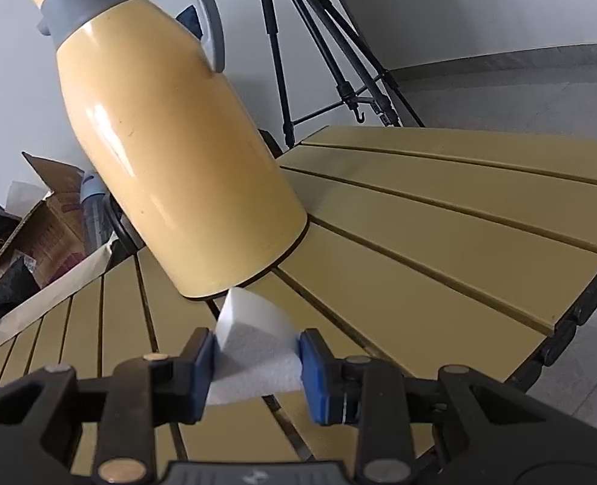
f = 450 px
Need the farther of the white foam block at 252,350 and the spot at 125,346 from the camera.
spot at 125,346

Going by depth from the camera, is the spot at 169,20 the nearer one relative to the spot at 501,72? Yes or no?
Yes.

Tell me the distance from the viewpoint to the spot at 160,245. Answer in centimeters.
37.0

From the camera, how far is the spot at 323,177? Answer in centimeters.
49.9

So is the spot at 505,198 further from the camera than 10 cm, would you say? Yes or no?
Yes.

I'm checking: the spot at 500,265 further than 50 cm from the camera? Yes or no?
No.

